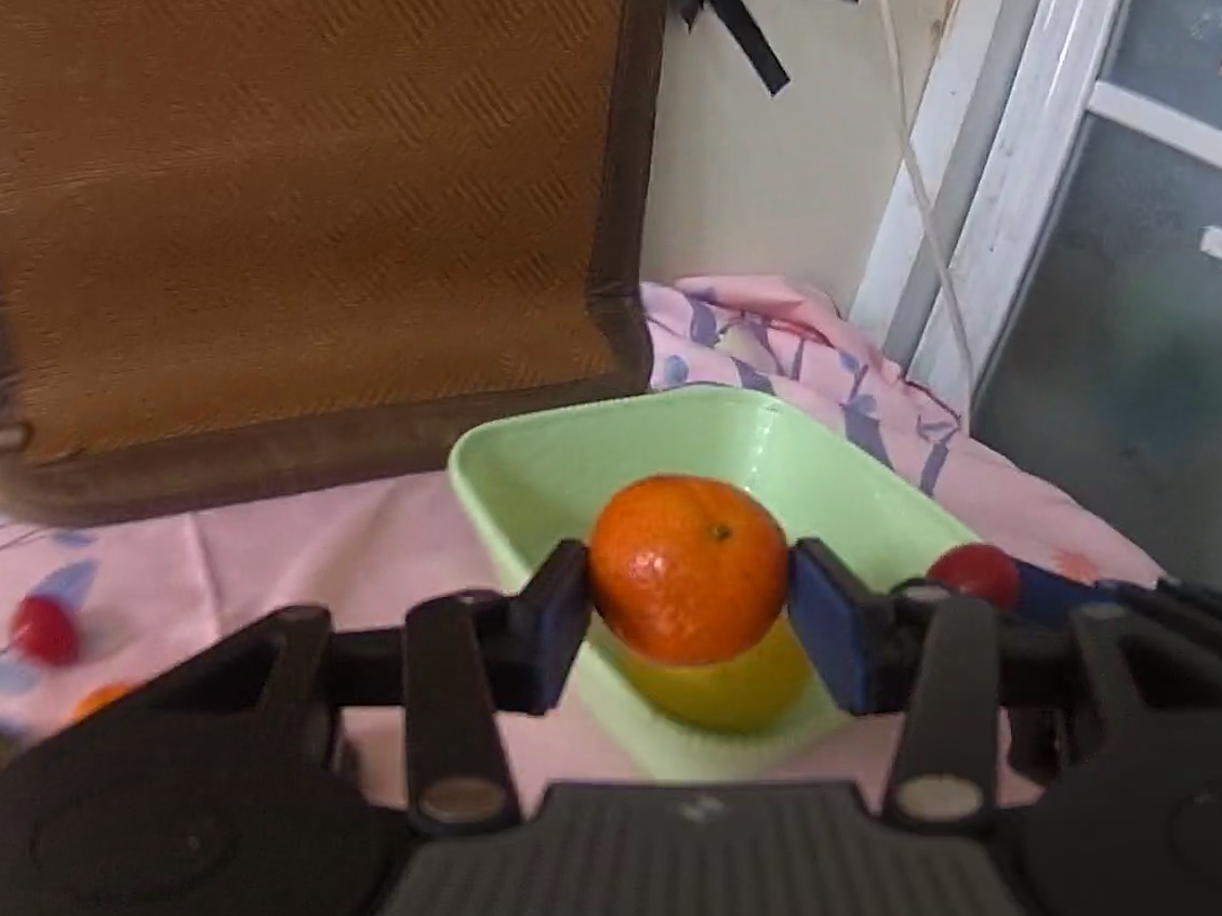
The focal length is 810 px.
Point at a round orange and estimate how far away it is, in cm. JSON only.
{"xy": [685, 557], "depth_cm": 13.8}
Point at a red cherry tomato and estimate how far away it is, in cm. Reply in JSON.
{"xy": [42, 631], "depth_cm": 18.5}
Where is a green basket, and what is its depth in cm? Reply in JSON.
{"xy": [534, 479], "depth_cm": 31.7}
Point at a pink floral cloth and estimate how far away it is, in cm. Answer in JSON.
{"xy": [409, 543], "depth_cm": 30.5}
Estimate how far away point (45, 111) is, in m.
0.246
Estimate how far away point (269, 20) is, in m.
0.293
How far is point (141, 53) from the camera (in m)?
0.263
